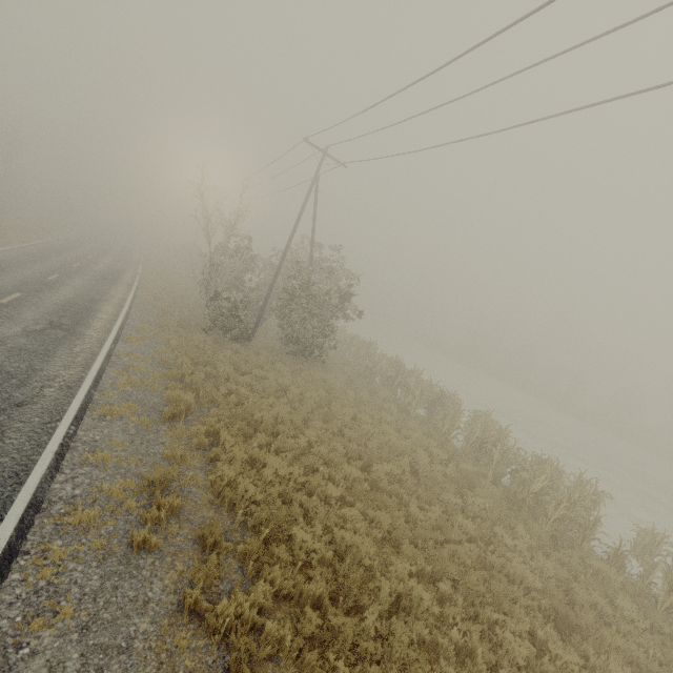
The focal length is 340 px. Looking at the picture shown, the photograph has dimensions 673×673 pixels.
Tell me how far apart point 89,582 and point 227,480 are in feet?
8.83

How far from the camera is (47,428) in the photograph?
7047mm

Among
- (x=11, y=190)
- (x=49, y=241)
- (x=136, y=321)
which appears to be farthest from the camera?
(x=11, y=190)

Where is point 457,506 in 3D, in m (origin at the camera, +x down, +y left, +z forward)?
(5.06, -3.62, 10.03)

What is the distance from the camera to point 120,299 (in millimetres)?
18812

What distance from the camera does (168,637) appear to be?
4367 mm

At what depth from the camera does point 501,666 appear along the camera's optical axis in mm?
5633

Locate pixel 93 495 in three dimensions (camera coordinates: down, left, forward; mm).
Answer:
(2865, 4377, 6051)

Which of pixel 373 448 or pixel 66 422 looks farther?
pixel 373 448

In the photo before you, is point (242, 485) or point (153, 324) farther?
point (153, 324)

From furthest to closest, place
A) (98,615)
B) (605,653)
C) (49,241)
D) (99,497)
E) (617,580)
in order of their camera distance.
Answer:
(49,241)
(617,580)
(605,653)
(99,497)
(98,615)

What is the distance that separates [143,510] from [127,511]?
394 millimetres

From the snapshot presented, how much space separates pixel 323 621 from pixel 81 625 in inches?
126

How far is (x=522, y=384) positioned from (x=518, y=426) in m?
21.3

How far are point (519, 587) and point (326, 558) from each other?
4.59 m

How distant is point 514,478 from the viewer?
1316 cm

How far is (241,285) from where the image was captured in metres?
23.2

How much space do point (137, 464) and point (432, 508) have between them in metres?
7.35

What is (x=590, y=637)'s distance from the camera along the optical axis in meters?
6.64

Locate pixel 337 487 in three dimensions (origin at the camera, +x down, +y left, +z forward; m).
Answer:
(4.11, -0.01, 9.16)

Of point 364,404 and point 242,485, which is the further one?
point 364,404

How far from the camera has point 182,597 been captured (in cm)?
484
